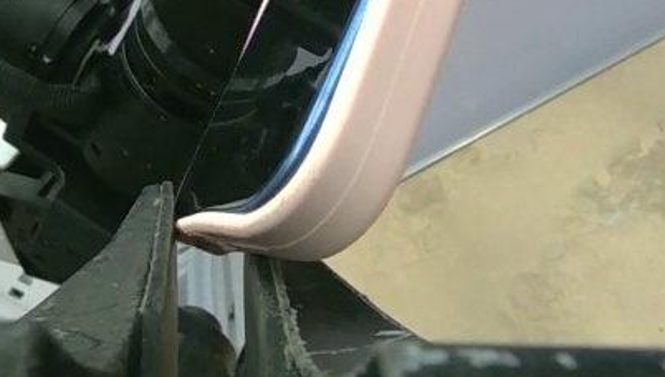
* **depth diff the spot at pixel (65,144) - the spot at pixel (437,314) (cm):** -27.8
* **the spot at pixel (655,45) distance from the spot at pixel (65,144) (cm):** 54.0
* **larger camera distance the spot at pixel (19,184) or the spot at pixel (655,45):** spot at pixel (655,45)
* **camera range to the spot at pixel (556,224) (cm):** 54.3
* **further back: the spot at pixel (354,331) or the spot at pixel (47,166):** spot at pixel (47,166)
